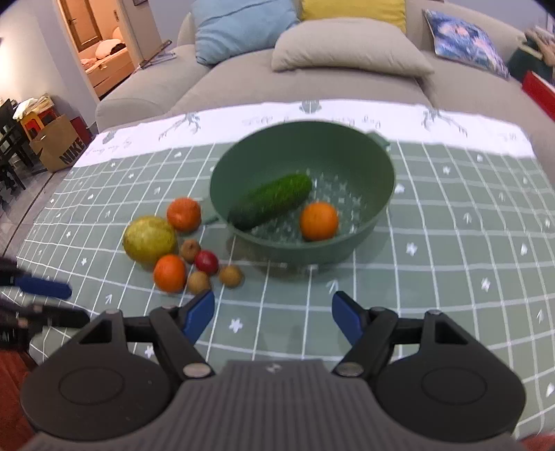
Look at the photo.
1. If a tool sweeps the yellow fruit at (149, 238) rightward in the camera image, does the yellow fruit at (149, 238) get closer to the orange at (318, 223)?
Yes.
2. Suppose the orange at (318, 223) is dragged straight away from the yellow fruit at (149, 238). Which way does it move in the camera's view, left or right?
Right.
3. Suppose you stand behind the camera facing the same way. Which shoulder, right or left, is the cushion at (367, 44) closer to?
Right.
